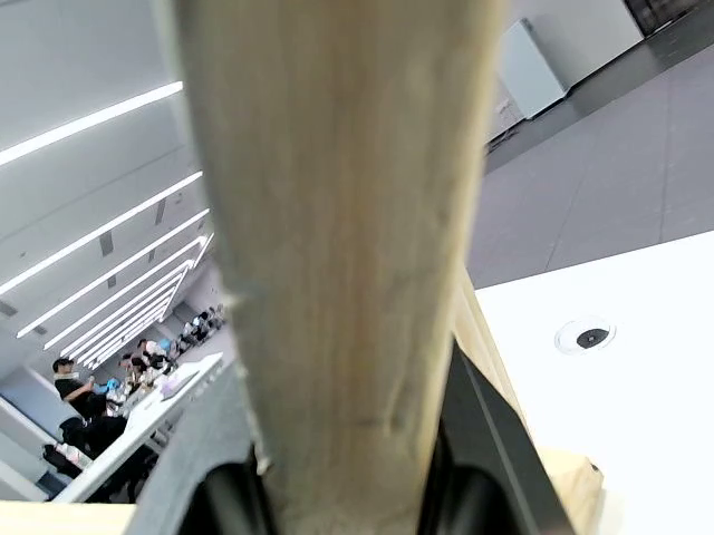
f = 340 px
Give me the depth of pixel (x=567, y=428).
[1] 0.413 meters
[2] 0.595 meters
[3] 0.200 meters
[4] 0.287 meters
4

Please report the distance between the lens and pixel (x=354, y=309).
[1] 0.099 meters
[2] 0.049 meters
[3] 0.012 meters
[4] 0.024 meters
2

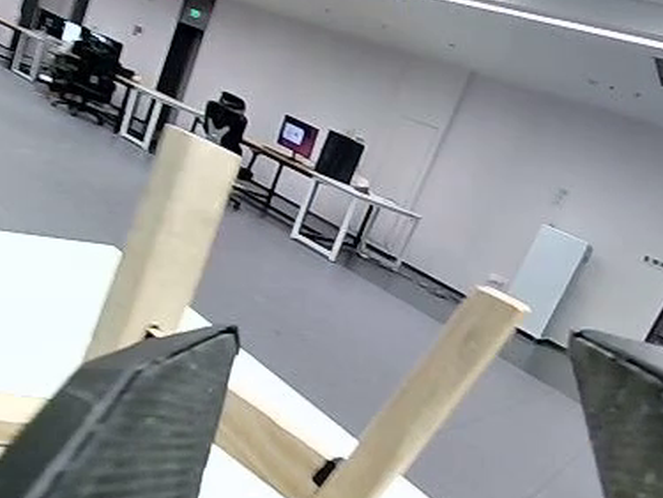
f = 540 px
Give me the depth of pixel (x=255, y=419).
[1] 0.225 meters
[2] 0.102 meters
1

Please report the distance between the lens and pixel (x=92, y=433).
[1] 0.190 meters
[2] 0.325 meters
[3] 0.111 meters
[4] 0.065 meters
4

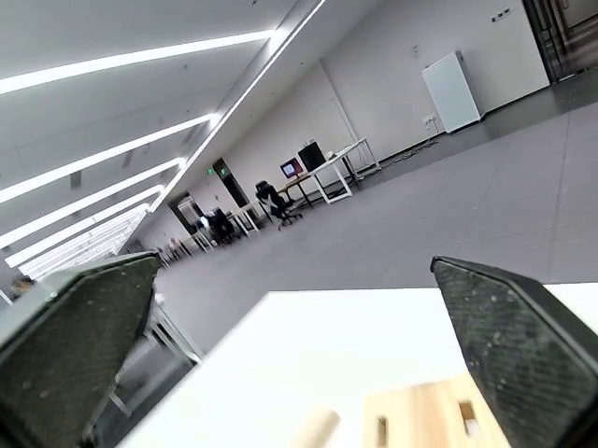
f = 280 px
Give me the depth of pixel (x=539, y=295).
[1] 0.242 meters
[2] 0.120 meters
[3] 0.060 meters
3

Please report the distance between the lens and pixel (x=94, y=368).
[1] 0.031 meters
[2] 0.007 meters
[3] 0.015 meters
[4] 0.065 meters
4

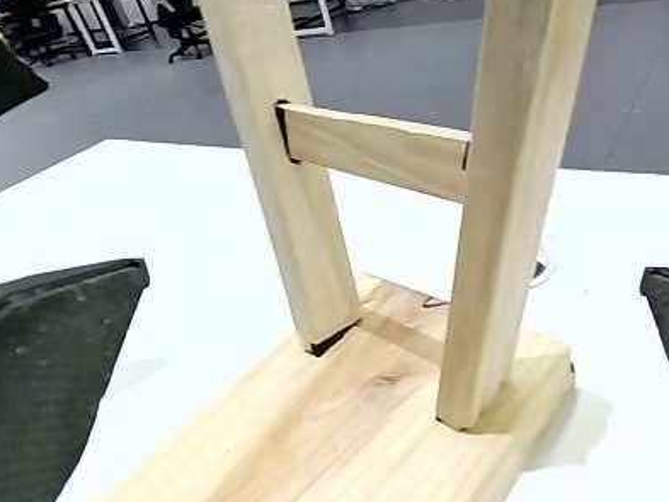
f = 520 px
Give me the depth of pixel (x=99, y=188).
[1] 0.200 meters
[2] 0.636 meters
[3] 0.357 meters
2

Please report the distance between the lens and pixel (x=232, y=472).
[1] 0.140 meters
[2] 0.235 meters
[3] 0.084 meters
2

